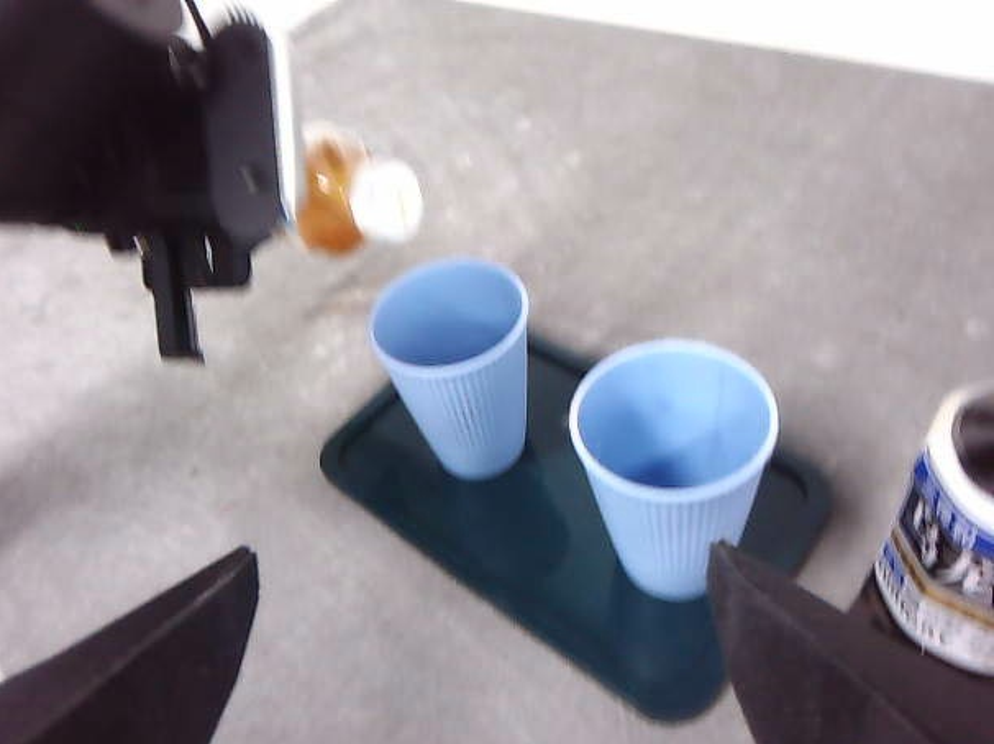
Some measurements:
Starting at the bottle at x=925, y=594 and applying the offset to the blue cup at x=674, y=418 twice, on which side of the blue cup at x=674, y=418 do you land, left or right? left
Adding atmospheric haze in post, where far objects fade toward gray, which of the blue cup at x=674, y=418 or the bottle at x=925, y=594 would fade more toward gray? the blue cup
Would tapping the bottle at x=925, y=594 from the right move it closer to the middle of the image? yes
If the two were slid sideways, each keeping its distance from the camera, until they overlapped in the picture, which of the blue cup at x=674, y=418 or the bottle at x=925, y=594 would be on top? the bottle
